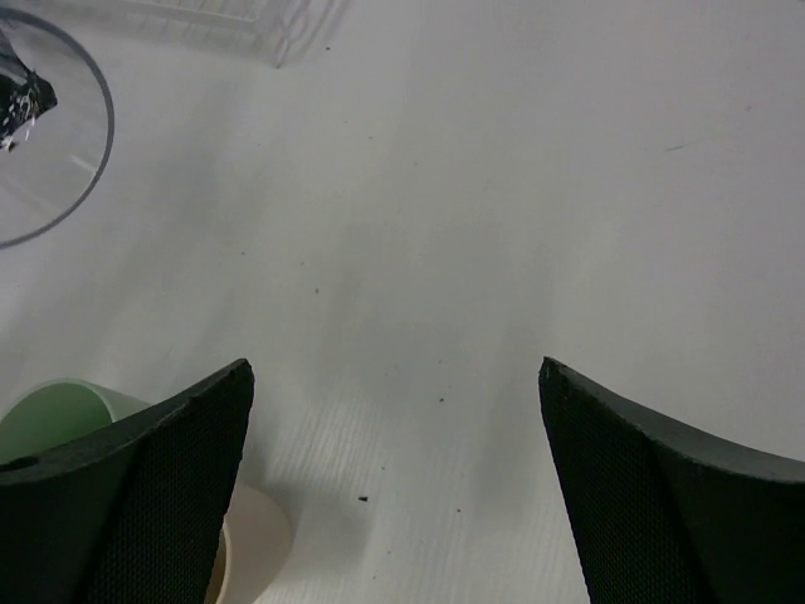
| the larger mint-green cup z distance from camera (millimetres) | 270 |
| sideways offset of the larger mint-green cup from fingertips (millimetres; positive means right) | -187 |
